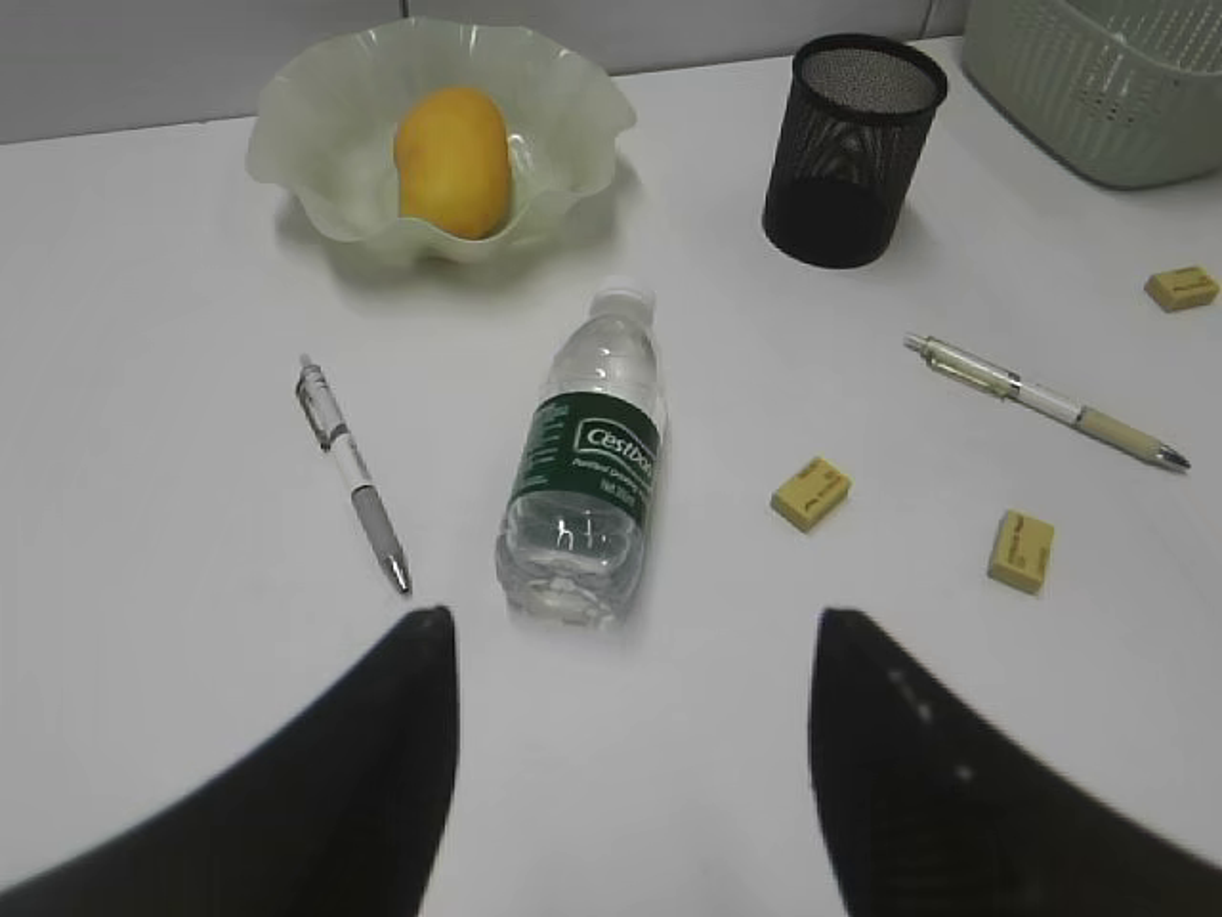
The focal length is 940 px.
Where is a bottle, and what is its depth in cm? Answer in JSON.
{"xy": [569, 545], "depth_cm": 35.8}
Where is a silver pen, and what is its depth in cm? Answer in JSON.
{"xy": [944, 358], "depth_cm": 48.7}
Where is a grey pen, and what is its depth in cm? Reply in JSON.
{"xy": [319, 405], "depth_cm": 45.5}
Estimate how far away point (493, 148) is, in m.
0.536
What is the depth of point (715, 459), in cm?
44.7
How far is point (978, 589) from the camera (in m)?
0.407
